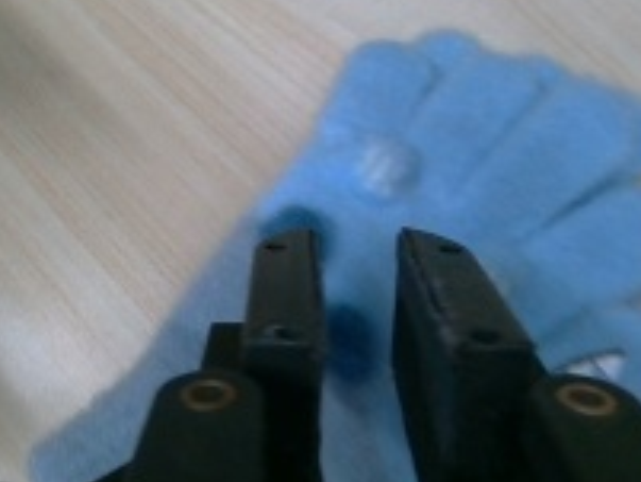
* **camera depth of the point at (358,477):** 0.120m
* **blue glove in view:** YES
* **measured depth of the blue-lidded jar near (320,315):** Not in the image
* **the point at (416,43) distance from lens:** 0.161m
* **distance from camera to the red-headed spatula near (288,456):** Not in this picture
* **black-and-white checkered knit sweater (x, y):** No black-and-white checkered knit sweater in this image
